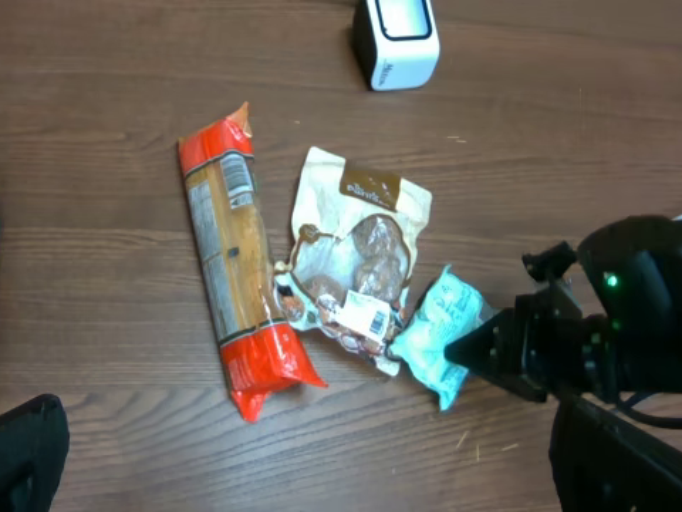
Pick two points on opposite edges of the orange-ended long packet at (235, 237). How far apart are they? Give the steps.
Real span ≈ 26.9 cm
Endpoints: (205, 128), (278, 390)
Span in the image = √((278 − 205)² + (390 − 128)²) = 272 px
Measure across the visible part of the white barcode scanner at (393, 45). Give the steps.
Real span ≈ 11.2 cm
Endpoints: (353, 45), (438, 45)
Span in the image = 438 − 353 = 85 px
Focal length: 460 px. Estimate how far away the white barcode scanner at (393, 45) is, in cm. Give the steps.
Depth = focal length × real span ÷ span in the image = 460 × 11.2 ÷ 85 = 60.6 cm
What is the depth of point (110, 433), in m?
0.389
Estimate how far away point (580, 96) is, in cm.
68.5
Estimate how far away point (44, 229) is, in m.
0.448
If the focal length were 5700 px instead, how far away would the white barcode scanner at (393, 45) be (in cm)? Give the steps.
Depth = focal length × real span ÷ span in the image = 5700 × 11.2 ÷ 85 = 751.1 cm
